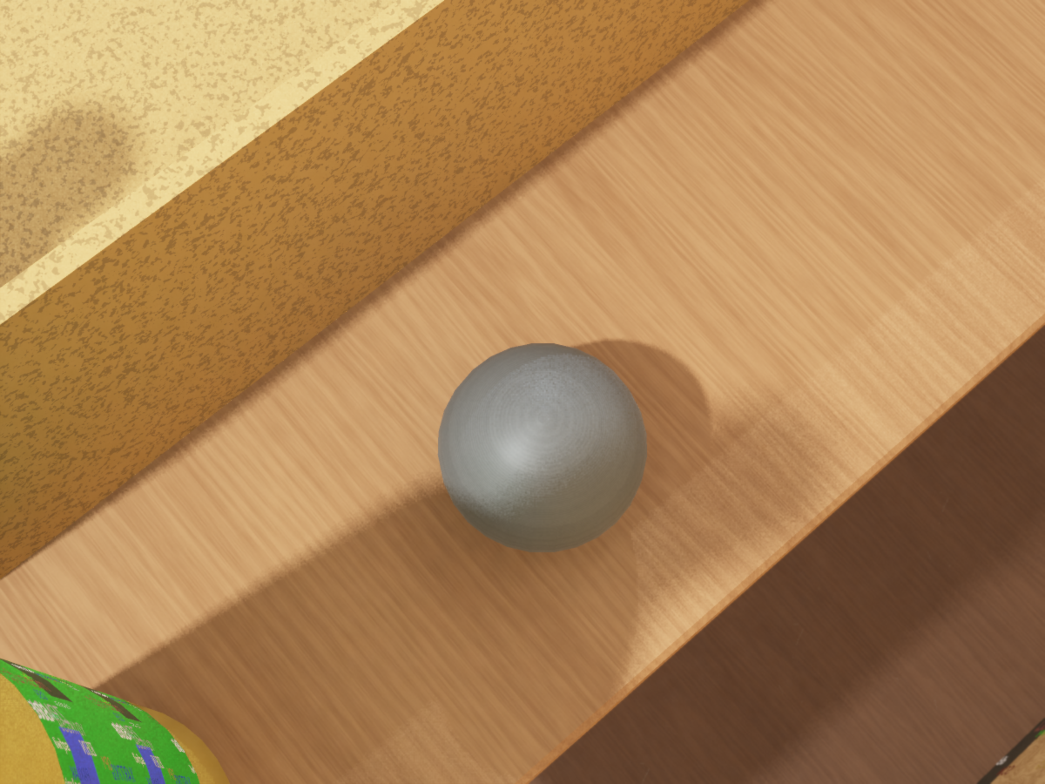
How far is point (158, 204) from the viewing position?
30.2 cm

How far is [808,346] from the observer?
420 millimetres

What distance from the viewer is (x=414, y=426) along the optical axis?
412 millimetres

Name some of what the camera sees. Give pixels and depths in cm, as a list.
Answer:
- ball (542,448): 35.3 cm

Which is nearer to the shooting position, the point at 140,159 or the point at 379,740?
the point at 379,740

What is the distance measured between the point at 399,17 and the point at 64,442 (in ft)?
0.456

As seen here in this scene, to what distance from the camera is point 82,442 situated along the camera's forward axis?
1.202 feet

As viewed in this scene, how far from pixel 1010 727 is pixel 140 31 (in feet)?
2.674

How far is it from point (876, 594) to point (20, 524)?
30.58 inches

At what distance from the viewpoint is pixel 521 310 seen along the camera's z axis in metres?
0.423

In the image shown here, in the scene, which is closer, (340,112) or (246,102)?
(340,112)

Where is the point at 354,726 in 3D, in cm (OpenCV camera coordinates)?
(-4.6, 9.2, 38.7)

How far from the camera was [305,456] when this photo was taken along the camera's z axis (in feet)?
1.344

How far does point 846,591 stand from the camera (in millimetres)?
1038

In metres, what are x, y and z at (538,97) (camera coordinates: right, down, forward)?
(0.005, -0.084, 0.398)

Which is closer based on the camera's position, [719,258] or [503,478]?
[503,478]

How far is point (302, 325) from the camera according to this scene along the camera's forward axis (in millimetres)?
408

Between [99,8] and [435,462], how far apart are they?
0.611 feet
